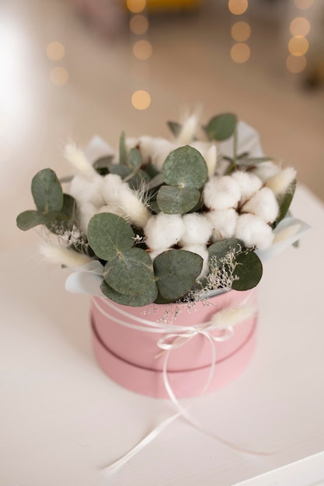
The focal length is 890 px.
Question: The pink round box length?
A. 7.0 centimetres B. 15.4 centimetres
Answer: B. 15.4 centimetres

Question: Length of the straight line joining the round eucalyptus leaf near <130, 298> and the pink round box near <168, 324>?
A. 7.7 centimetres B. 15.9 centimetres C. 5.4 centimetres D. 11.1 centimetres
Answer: C. 5.4 centimetres

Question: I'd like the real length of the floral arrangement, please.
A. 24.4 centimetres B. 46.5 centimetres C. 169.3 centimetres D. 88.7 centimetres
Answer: A. 24.4 centimetres

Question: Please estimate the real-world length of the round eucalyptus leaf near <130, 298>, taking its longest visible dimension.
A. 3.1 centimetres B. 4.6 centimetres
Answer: B. 4.6 centimetres

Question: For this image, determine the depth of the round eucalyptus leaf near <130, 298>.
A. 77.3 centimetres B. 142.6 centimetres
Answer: A. 77.3 centimetres

